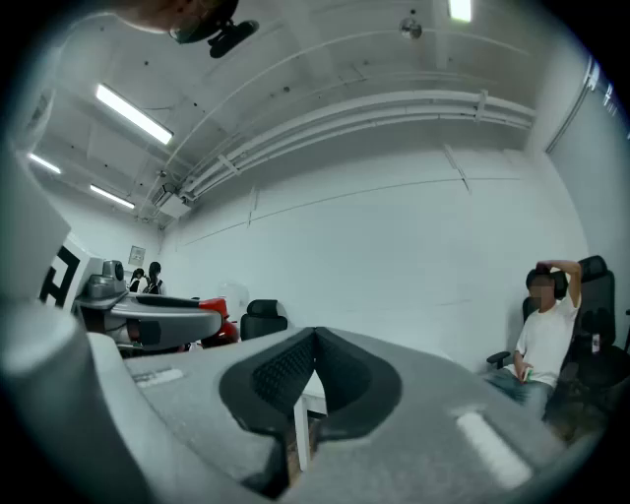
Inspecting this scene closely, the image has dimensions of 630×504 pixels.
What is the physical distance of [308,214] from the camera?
1.504m

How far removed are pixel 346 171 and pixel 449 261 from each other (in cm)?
131.6

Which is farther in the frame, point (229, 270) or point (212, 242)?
point (212, 242)

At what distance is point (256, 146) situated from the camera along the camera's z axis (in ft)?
4.795

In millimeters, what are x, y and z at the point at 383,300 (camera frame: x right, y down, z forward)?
(513, 373, 1049)

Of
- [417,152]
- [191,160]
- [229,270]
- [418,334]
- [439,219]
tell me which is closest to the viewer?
[418,334]

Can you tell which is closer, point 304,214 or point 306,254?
point 306,254

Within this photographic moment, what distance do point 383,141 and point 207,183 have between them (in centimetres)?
249.5

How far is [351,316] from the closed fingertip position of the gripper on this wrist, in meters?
1.134

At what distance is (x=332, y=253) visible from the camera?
1.299m

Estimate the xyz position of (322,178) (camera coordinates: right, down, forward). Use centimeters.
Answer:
(6.9, -83.3, 158.1)

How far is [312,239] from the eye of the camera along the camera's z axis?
4.619 ft

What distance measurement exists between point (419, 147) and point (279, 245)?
1.927 metres

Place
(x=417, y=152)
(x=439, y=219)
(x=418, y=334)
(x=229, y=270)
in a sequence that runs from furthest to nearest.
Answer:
(x=229, y=270) → (x=417, y=152) → (x=439, y=219) → (x=418, y=334)

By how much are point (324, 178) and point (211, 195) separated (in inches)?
97.49

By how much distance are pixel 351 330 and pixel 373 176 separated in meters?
1.441

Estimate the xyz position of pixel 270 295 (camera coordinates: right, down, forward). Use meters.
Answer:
(-0.462, 0.440, 1.419)

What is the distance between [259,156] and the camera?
149.6 cm

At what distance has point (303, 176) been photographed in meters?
1.702

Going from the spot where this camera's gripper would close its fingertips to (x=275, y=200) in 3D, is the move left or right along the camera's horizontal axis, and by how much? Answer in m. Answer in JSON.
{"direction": "left", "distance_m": 0.509}

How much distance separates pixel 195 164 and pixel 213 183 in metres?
1.245

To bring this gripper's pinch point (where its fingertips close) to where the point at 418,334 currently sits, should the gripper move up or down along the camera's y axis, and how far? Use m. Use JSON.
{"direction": "down", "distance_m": 0.551}

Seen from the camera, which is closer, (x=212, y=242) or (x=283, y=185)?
(x=283, y=185)

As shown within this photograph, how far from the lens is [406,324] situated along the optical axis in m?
0.937

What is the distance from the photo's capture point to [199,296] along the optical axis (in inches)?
74.02

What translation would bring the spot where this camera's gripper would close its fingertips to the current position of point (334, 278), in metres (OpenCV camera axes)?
(0.158, 0.168, 1.129)

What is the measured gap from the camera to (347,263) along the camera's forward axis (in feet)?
4.024
